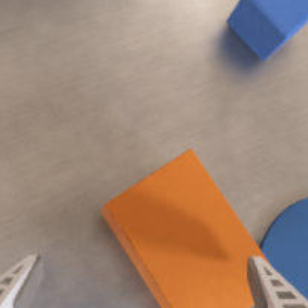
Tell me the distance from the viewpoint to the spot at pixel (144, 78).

22.8 cm

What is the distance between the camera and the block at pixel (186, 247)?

17.7 cm

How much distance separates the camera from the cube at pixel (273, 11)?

21.4 cm

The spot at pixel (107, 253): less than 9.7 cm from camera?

No

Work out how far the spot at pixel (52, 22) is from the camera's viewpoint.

22.6 cm

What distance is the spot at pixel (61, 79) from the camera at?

22.0 cm

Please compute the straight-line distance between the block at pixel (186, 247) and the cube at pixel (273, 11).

12.7 cm

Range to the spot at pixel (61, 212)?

20.6 cm

